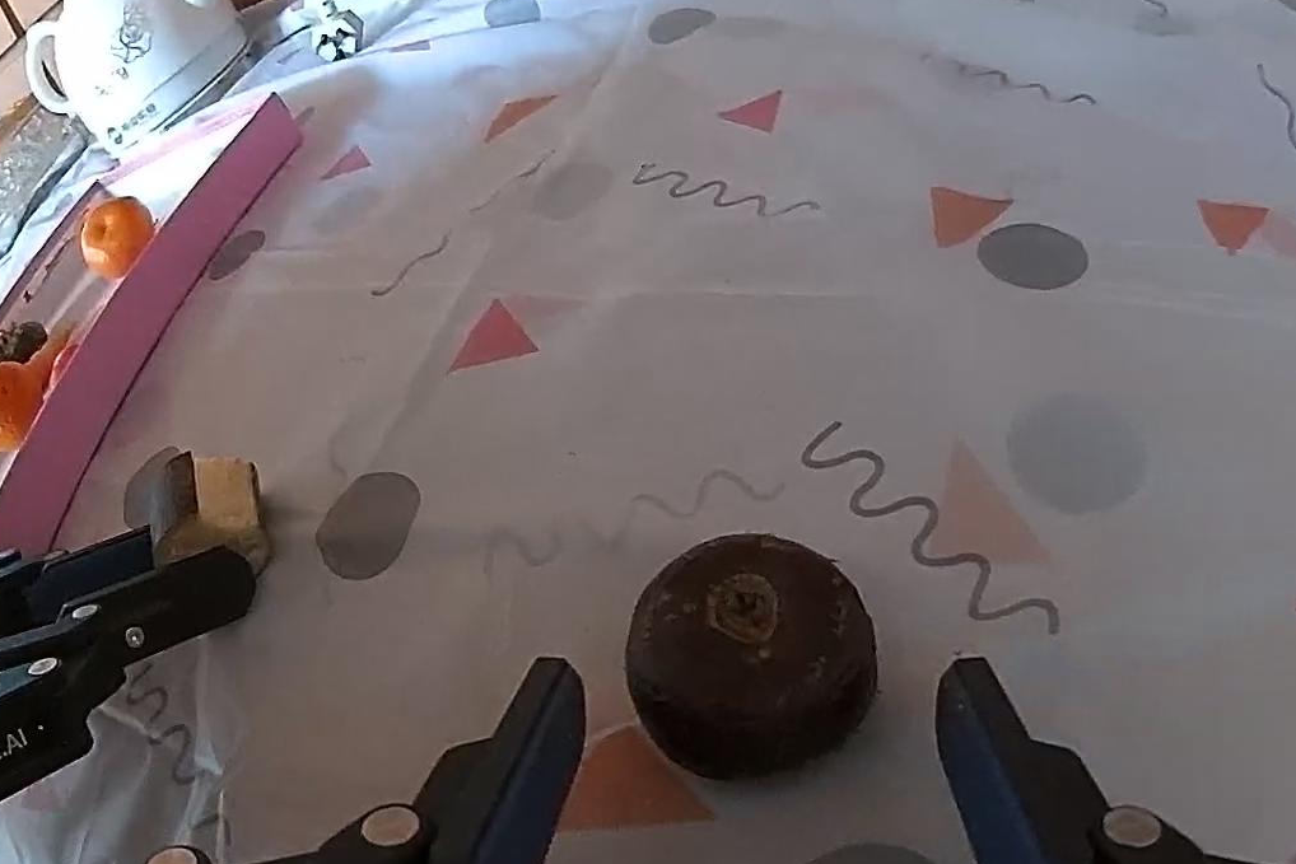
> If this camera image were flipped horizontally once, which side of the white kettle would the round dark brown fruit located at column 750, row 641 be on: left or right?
Left
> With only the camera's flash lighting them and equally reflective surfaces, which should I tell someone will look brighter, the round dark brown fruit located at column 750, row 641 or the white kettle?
The round dark brown fruit
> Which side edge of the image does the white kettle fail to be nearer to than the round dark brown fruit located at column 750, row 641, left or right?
Right
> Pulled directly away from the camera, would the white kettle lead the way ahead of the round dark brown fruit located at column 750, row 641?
Yes
